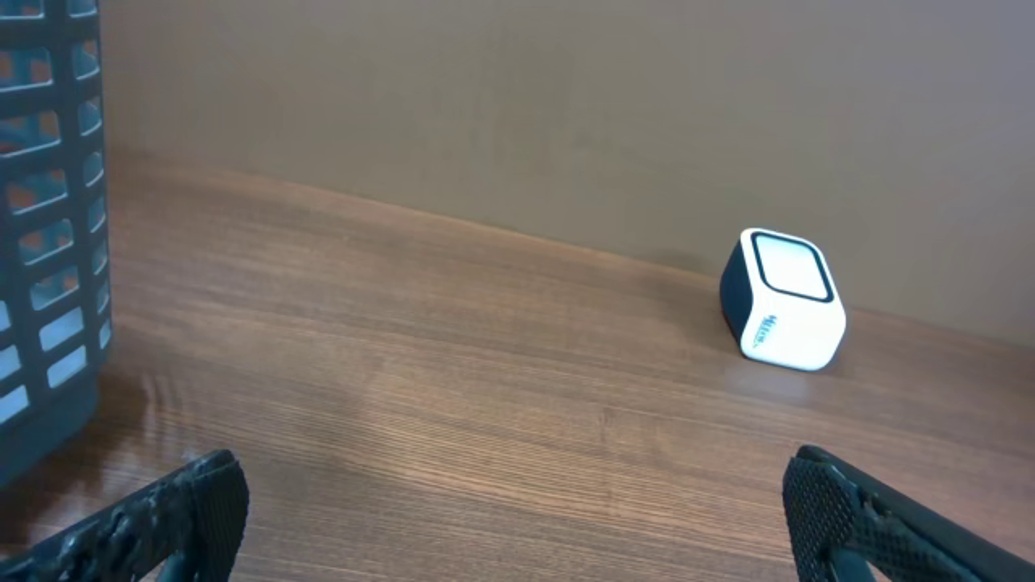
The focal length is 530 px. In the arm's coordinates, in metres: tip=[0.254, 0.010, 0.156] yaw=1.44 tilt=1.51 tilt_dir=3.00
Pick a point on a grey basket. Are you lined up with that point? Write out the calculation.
Grey basket: at (55, 298)
Where the gripper would land if it went straight down: below the image
Offset right in the image: about -0.187 m
Offset up in the image: about 0.127 m
Image right, in the arm's axes = (cos(yaw), sin(yaw)) = (cos(1.44), sin(1.44)) = (0.130, 0.991)
Image up, in the arm's axes = (-sin(yaw), cos(yaw)) = (-0.991, 0.130)
Move = offset right * image right + offset up * image up = -0.187 * (0.130, 0.991) + 0.127 * (-0.991, 0.130) = (-0.150, -0.169) m
Target = tip + move = (0.254, 0.010) + (-0.150, -0.169) = (0.104, -0.159) m
Length of the move = sqrt((-0.150)^2 + (-0.169)^2) = 0.226 m
Lined up (within 0.02 m)? 0.226 >= 0.02, so no
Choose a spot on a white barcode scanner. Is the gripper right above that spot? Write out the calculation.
White barcode scanner: at (778, 291)
Where the gripper would land if it went straight down: below the image
Offset right in the image: about 0.261 m
Offset up in the image: about 0.344 m
Image right, in the arm's axes = (cos(yaw), sin(yaw)) = (cos(1.44), sin(1.44)) = (0.130, 0.991)
Image up, in the arm's axes = (-sin(yaw), cos(yaw)) = (-0.991, 0.130)
Move = offset right * image right + offset up * image up = 0.261 * (0.130, 0.991) + 0.344 * (-0.991, 0.130) = (-0.307, 0.303) m
Target = tip + move = (0.254, 0.010) + (-0.307, 0.303) = (-0.053, 0.313) m
Length of the move = sqrt((-0.307)^2 + 0.303^2) = 0.431 m
Lined up (within 0.02 m)? 0.431 >= 0.02, so no
